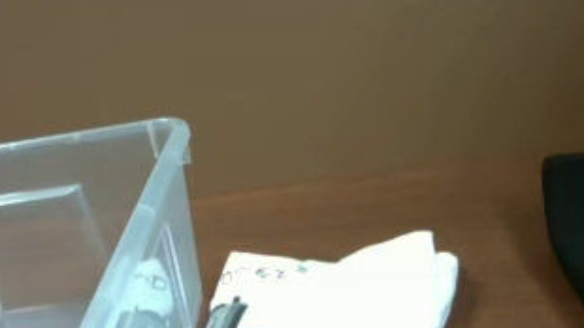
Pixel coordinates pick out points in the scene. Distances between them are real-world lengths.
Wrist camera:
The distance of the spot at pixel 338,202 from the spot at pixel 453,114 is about 141mm.
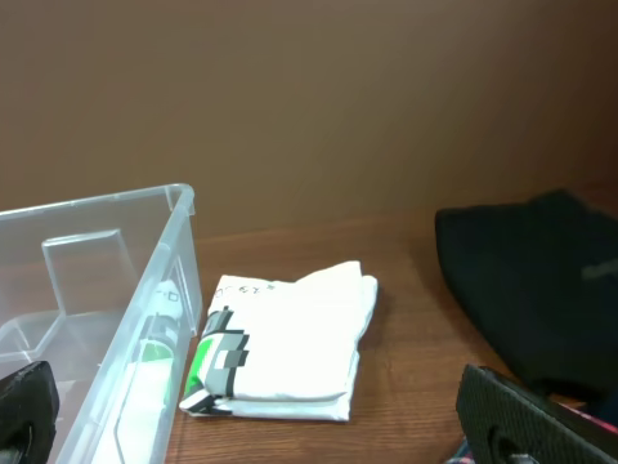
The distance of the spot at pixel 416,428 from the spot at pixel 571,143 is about 479mm.
